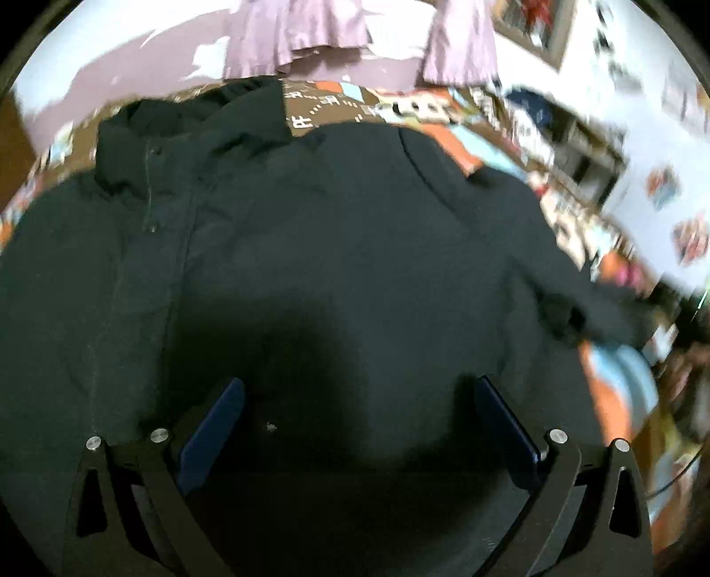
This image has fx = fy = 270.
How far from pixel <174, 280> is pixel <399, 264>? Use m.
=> 0.127 meters
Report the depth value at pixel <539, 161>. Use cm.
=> 70.3 centimeters
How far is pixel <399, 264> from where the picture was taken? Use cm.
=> 14.5 centimeters
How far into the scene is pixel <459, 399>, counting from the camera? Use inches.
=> 4.4 inches
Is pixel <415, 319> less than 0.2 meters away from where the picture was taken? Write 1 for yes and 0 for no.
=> 1
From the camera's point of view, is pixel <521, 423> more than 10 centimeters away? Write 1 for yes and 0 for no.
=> 0
